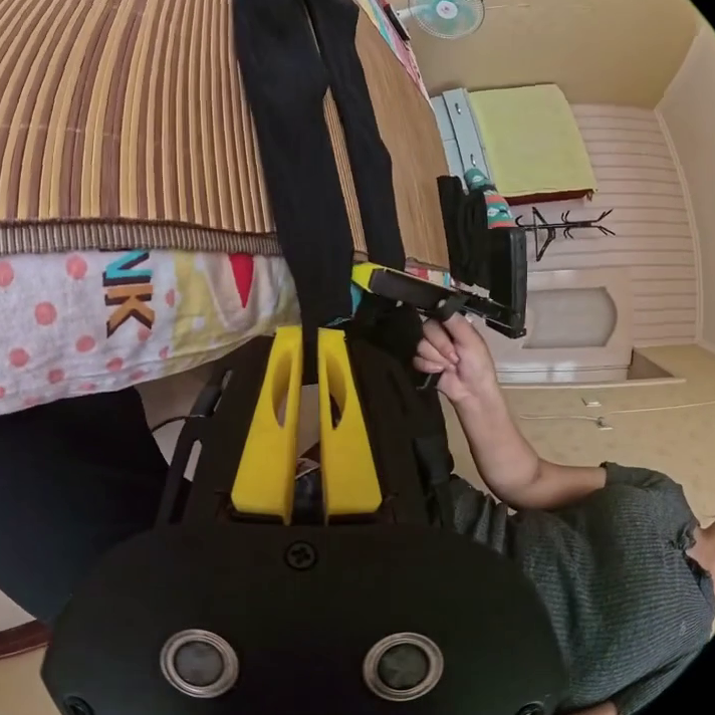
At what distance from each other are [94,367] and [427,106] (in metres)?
1.53

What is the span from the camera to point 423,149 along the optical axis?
0.76m

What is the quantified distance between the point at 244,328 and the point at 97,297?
0.10 m

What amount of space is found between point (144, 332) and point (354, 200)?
27.6 centimetres

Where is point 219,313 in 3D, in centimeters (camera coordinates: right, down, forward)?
(-8.4, -2.6, 15.7)

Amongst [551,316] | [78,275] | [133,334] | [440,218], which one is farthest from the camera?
[551,316]

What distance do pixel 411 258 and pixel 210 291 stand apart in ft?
1.36

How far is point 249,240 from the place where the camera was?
160 millimetres

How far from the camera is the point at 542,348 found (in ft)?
7.96

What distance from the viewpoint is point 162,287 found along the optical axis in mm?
116

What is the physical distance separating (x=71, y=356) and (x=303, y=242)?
0.17 metres

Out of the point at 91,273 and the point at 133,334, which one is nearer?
the point at 91,273

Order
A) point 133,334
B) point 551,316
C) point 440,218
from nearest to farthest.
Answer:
1. point 133,334
2. point 440,218
3. point 551,316

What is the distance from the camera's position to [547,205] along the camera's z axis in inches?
77.59

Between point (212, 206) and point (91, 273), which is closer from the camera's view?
point (91, 273)

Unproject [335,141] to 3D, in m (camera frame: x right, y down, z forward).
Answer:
(-0.017, -0.248, 0.267)

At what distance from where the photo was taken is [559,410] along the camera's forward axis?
1425 mm

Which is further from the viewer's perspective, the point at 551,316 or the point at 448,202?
the point at 551,316

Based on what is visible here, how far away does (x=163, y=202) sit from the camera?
0.10 metres

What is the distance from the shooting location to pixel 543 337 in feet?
7.85

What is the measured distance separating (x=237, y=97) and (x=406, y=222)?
0.40 metres

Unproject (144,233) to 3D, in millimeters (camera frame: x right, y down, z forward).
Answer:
(-98, -57, 99)

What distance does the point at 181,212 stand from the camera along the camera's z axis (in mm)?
114
